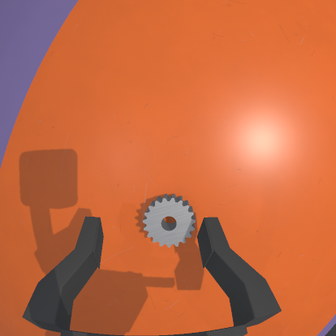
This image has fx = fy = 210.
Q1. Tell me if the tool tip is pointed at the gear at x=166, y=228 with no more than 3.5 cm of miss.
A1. yes

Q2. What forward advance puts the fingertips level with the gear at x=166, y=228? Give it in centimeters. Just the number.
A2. 0.9

